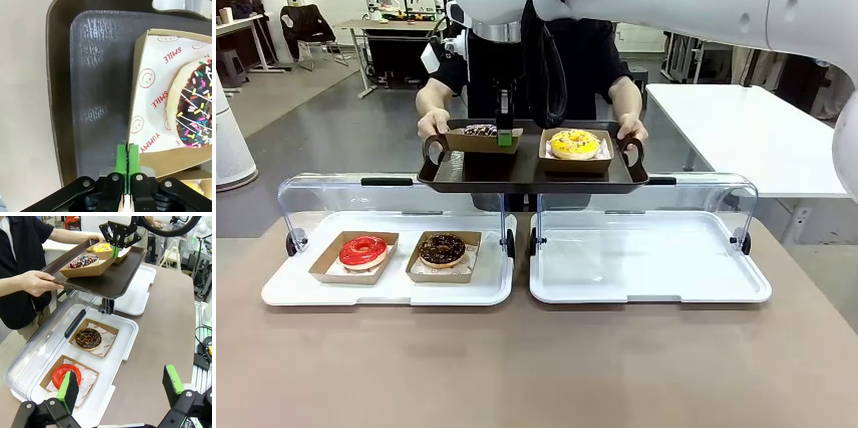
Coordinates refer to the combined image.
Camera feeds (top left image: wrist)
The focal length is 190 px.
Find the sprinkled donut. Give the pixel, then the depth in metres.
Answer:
(205, 103), 0.144 metres

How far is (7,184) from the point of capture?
50.8 cm

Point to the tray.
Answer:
(93, 80)

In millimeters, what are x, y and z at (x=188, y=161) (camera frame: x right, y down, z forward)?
(93, 64, 190)

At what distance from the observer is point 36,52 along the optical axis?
38.6 cm

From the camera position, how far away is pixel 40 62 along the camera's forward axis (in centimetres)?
39.4

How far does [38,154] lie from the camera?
47.2 cm

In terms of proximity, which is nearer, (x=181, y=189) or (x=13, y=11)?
(x=181, y=189)

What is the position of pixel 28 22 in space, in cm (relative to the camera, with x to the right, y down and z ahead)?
(-17.5, -18.4, 36.3)

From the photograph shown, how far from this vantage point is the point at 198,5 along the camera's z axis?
0.35 metres

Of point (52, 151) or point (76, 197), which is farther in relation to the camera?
point (52, 151)

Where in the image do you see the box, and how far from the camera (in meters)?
[159,95], 0.166 meters

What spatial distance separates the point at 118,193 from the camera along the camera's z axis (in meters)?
0.10

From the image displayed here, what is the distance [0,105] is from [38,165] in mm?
194

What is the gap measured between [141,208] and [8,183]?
575mm

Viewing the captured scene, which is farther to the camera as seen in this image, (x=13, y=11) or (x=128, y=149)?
(x=13, y=11)

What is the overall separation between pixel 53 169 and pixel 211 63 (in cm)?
47.8

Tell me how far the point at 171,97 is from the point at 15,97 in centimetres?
38.4

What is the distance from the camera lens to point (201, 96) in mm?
141

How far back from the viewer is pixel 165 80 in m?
0.16
